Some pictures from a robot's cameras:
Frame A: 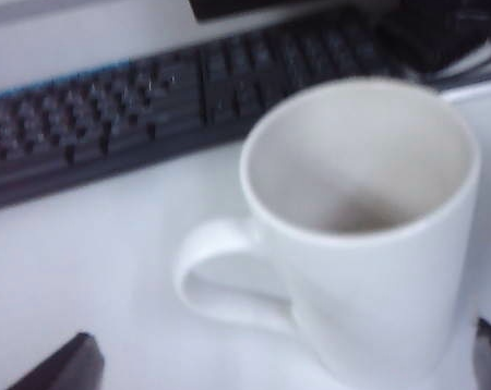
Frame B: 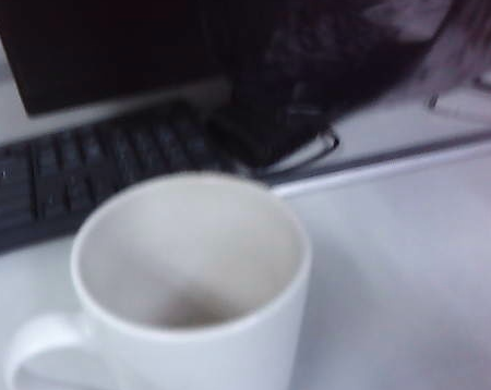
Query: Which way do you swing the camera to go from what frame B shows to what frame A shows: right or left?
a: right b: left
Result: b
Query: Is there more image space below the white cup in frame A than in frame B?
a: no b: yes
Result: b
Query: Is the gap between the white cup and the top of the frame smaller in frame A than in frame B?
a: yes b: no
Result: a
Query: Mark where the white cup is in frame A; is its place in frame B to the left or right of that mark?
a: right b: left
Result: b
